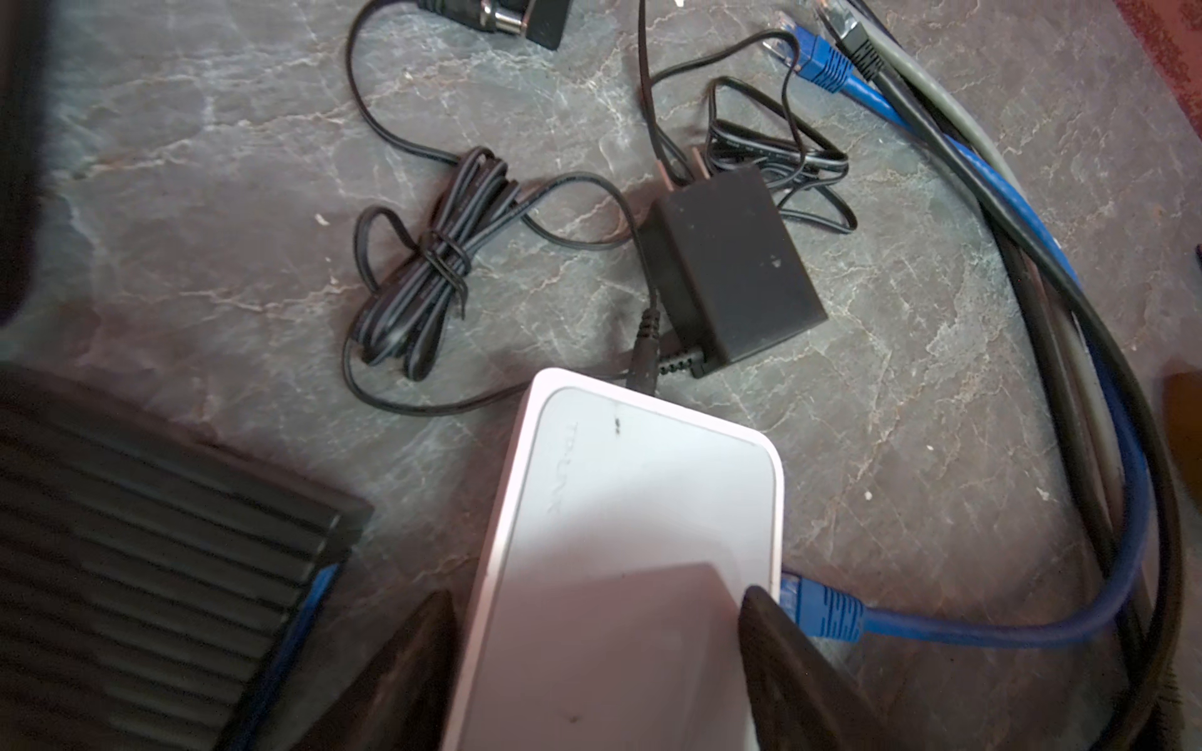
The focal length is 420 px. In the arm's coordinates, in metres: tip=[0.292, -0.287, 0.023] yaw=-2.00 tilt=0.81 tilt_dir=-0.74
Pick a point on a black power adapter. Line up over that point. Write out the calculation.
Black power adapter: pixel (727, 261)
Spot straight below the gripper: (592, 617)
Error right in the picture ≈ 0.034 m
Error up in the picture ≈ 0.083 m
Picture right, in the arm's axes = (cos(yaw), sin(yaw)) = (cos(-2.00), sin(-2.00)) = (-0.416, -0.909)
Picture up, in the arm's axes = (-sin(yaw), cos(yaw)) = (0.909, -0.416)
Move = error right · picture right + error up · picture up = 0.034 · (-0.416, -0.909) + 0.083 · (0.909, -0.416) = (0.061, -0.065) m
Goal = tip + move = (0.292, -0.287) + (0.061, -0.065) = (0.353, -0.352) m
Length of the move = √(0.061² + (-0.065)²) = 0.089 m
Lined up before moving (within 0.02 m)? 0.089 ≥ 0.02, so no
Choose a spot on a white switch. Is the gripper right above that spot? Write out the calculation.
White switch: pixel (624, 495)
Spot straight below the gripper: (592, 617)
Error right in the picture ≈ 0.004 m
Error up in the picture ≈ 0.024 m
Picture right, in the arm's axes = (cos(yaw), sin(yaw)) = (cos(-2.00), sin(-2.00)) = (-0.416, -0.909)
Picture up, in the arm's axes = (-sin(yaw), cos(yaw)) = (0.909, -0.416)
Move = error right · picture right + error up · picture up = 0.004 · (-0.416, -0.909) + 0.024 · (0.909, -0.416) = (0.020, -0.014) m
Goal = tip + move = (0.292, -0.287) + (0.020, -0.014) = (0.312, -0.301) m
Length of the move = √(0.020² + (-0.014)²) = 0.024 m
Lined up (within 0.02 m)? 0.024 ≥ 0.02, so no
